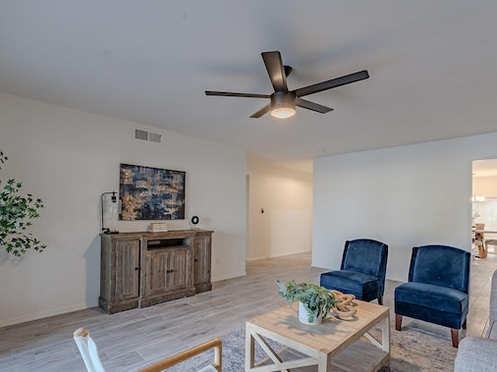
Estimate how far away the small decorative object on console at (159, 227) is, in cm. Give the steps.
Edge pixels: (148, 227), (167, 227)
Real size: about 29.7 cm
Size in the image = 167 - 148 = 19 px
Focal length: about 280 px
Depth = focal length * real size / size in the image = 280 * 29.7 / 19 = 437.7 cm
